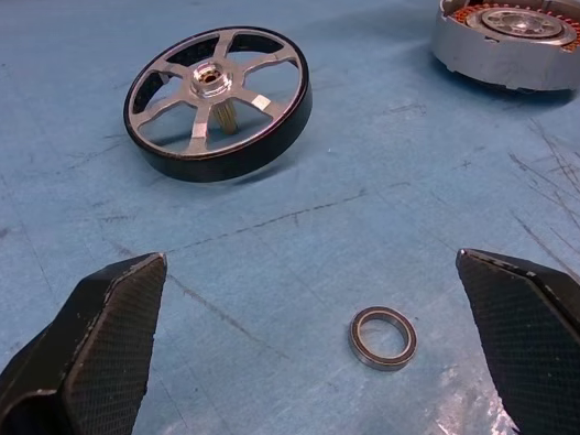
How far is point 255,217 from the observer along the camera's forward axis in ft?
0.56

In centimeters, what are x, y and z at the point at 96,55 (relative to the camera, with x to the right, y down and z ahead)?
(-12.8, -10.7, 27.9)

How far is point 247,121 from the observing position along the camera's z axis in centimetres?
21.4

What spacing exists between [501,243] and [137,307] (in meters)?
0.14

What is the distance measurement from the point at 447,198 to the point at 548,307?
4.54 inches

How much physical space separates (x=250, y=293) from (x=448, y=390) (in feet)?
0.22

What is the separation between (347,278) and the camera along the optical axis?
0.15m

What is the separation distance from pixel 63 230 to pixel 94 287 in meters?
0.10

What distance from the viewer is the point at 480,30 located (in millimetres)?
229

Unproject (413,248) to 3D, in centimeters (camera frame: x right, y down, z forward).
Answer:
(4.6, 1.2, 16.2)

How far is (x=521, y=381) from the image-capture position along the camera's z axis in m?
0.08

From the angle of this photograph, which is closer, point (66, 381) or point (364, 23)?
point (66, 381)

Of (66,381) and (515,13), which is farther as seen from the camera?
(515,13)

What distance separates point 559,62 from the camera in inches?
8.62

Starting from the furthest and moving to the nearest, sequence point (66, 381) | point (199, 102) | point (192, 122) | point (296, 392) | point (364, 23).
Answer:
point (364, 23) → point (192, 122) → point (199, 102) → point (296, 392) → point (66, 381)

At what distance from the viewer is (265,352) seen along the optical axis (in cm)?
13.1

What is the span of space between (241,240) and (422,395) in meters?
0.08

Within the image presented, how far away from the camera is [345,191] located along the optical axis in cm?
18.4

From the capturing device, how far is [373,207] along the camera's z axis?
17.7 centimetres

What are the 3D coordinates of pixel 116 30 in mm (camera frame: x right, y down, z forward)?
(-127, -136, 309)

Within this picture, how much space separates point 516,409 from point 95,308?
0.08 meters

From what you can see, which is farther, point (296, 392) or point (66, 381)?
point (296, 392)

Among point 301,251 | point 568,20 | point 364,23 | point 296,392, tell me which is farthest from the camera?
point 364,23
